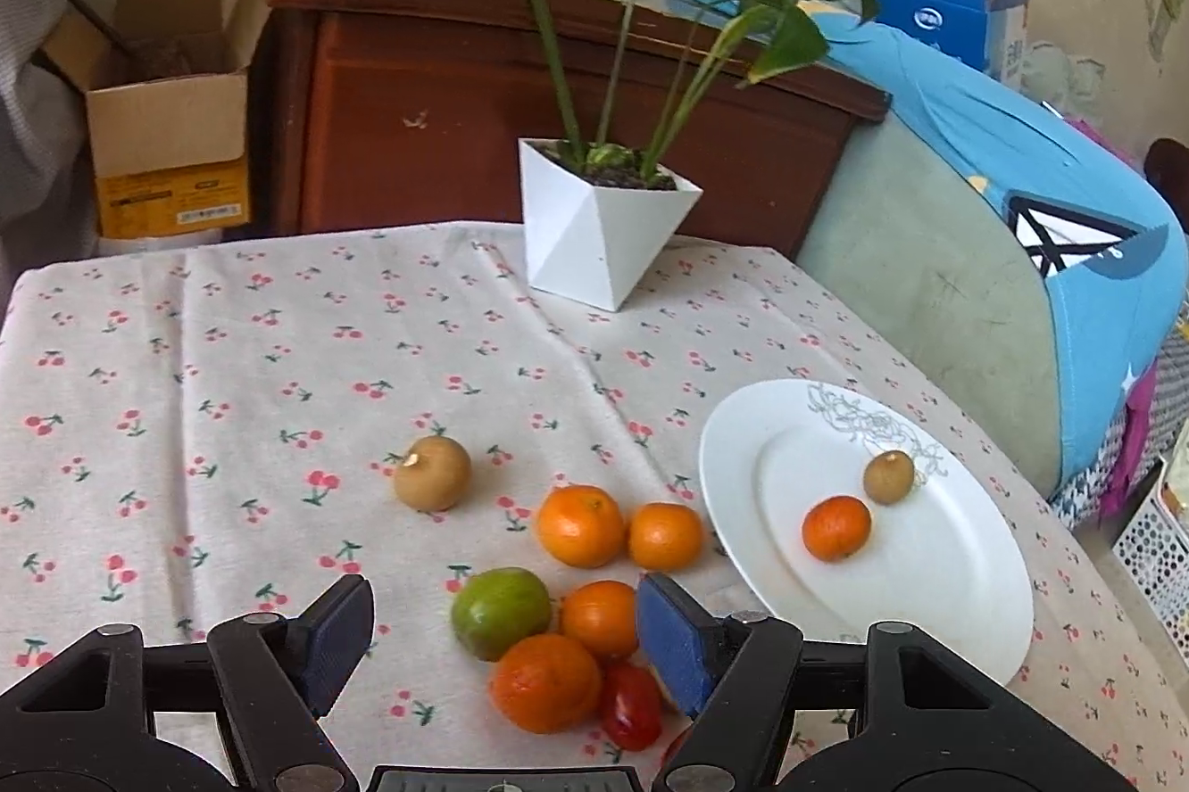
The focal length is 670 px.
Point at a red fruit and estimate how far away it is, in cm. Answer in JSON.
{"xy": [630, 705], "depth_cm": 19.4}
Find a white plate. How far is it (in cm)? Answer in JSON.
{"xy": [943, 614], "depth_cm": 26.0}
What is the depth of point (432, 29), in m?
0.328
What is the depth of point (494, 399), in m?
0.315
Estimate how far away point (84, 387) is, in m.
0.257
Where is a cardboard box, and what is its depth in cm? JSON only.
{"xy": [171, 113], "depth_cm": 40.7}
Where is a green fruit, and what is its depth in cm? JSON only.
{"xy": [503, 611], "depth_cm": 20.1}
